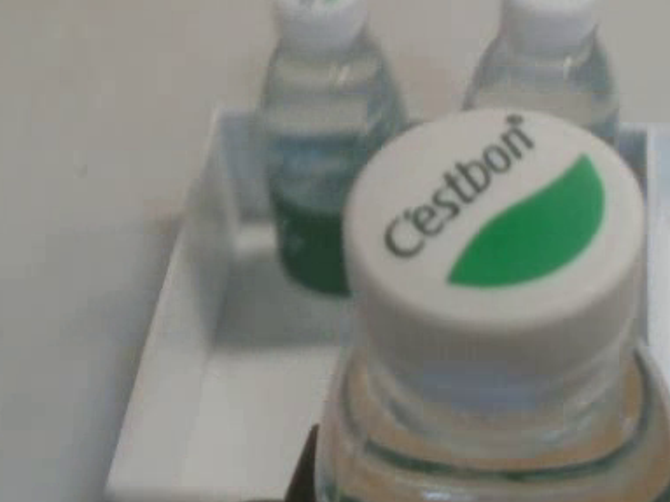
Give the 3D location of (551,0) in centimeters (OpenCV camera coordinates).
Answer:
(7.2, -8.3, 36.0)

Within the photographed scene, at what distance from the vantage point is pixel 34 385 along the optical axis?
50.0 centimetres

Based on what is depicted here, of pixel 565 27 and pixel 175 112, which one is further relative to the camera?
pixel 175 112

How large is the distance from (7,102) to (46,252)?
0.401ft

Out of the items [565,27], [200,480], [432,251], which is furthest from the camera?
[200,480]

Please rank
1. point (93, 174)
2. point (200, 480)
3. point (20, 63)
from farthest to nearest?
point (20, 63) > point (93, 174) > point (200, 480)

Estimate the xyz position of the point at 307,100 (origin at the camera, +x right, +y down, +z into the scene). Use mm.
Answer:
(-10, -56, 394)

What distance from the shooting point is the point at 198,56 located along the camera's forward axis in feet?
2.077

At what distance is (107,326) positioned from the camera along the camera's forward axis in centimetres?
51.8

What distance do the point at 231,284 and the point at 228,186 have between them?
4.9 cm

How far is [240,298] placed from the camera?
519 mm

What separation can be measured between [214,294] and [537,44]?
0.669 ft

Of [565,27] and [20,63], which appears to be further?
[20,63]

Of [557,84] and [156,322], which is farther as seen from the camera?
[156,322]

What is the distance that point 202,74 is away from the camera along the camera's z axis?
623mm

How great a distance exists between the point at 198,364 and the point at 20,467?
0.093 m

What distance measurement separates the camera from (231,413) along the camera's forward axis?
1.575 ft

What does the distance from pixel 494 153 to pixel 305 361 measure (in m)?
0.374

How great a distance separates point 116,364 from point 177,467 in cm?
7.3

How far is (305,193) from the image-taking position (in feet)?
1.382

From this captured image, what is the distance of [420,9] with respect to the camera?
25.31 inches

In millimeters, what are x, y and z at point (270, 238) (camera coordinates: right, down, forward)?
(-33, -6, 540)

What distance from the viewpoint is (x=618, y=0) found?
24.92 inches
